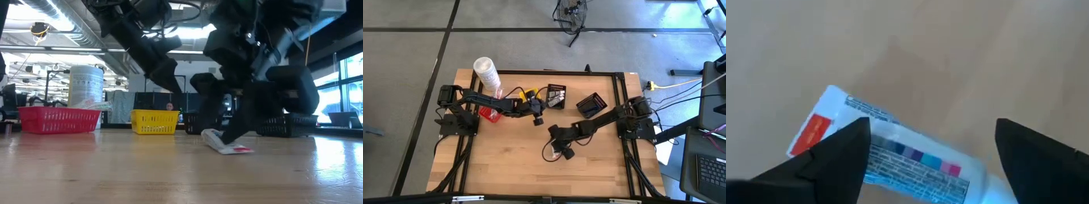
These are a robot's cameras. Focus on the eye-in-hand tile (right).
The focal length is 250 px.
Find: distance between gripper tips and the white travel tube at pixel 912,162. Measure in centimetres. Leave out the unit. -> 1.7
